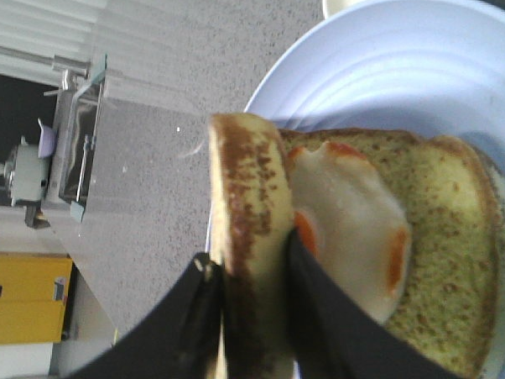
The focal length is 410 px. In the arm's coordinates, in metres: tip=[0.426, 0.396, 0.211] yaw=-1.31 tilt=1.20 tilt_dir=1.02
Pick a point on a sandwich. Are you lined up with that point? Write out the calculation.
Sandwich: pixel (425, 196)
Where the gripper would land if lowered straight down: (388, 288)
Gap right in the picture: about 0.016 m
Gap up in the picture: about 0.029 m
Picture right, in the arm's axes = (cos(yaw), sin(yaw)) = (cos(-1.31), sin(-1.31)) = (0.258, -0.966)
Picture up, in the arm's axes = (-sin(yaw), cos(yaw)) = (0.966, 0.258)
Move = gap right * picture right + gap up * picture up = 0.016 * (0.258, -0.966) + 0.029 * (0.966, 0.258) = (0.032, -0.008) m
Goal = tip + move = (0.426, 0.396) + (0.032, -0.008) = (0.458, 0.388) m
Distance to move = sqrt(0.032^2 + (-0.008)^2) = 0.033 m
Lined up (within 0.02 m)? 0.033 >= 0.02, so no
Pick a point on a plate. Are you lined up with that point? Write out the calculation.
Plate: pixel (419, 63)
Where the gripper would land if lowered straight down: (388, 288)
Gap right in the picture: about 0.017 m
Gap up in the picture: about 0.084 m
Picture right, in the arm's axes = (cos(yaw), sin(yaw)) = (cos(-1.31), sin(-1.31)) = (0.258, -0.966)
Picture up, in the arm's axes = (-sin(yaw), cos(yaw)) = (0.966, 0.258)
Move = gap right * picture right + gap up * picture up = 0.017 * (0.258, -0.966) + 0.084 * (0.966, 0.258) = (0.086, 0.005) m
Goal = tip + move = (0.426, 0.396) + (0.086, 0.005) = (0.512, 0.401) m
Distance to move = sqrt(0.086^2 + 0.005^2) = 0.086 m
Lined up (within 0.02 m)? 0.086 >= 0.02, so no
